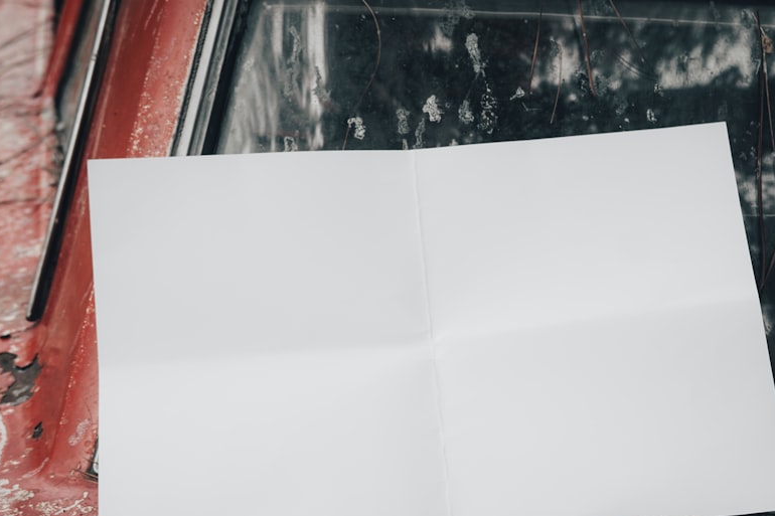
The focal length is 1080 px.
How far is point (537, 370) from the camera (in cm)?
80.0
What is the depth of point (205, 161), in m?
0.826
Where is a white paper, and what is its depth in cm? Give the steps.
Position in the image: (431, 340)
Edge pixels: (99, 350), (763, 330)
Apparent size = √((763 − 99)² + (350 − 330)²) = 664 px
Physical size ≈ 49.5 cm
Depth = focal length × physical size / apparent size = 1080 × 49.5 / 664 = 80.5 cm
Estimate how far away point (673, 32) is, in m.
0.834
